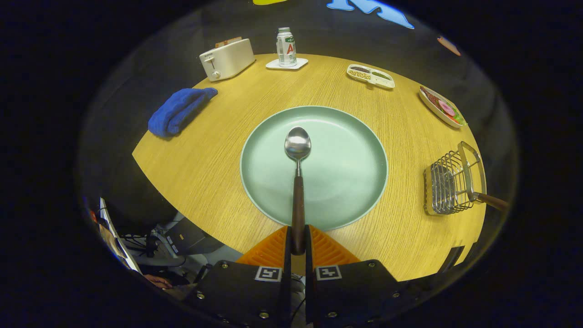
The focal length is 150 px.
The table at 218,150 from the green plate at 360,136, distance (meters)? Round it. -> Approximately 0.25 m
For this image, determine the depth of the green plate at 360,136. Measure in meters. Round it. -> Approximately 0.22 m
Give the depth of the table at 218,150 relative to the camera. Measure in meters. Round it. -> Approximately 0.24 m
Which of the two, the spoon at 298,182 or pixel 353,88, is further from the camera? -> Pixel 353,88
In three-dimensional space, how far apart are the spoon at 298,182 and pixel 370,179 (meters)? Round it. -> Approximately 0.10 m
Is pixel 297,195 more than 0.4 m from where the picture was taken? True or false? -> False
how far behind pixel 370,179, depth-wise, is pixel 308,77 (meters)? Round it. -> Approximately 0.17 m
